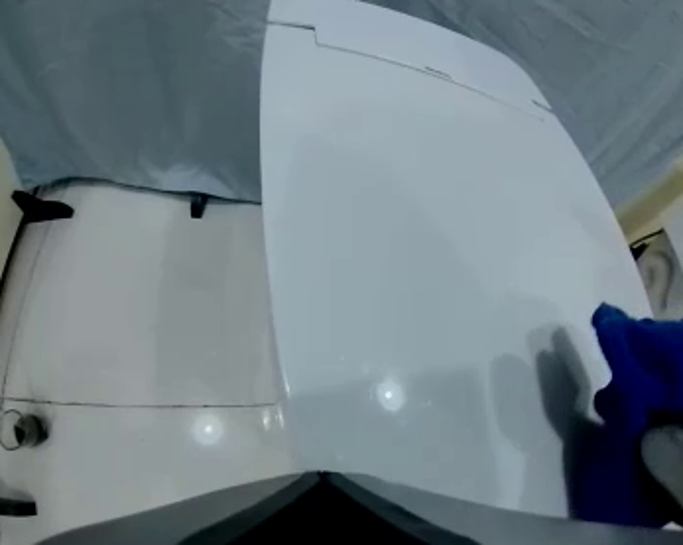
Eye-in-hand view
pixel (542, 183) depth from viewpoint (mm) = 256
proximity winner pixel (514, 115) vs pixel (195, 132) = pixel (514, 115)
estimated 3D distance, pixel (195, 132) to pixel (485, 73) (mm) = 573
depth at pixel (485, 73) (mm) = 344
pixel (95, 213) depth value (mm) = 654
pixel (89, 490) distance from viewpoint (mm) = 355
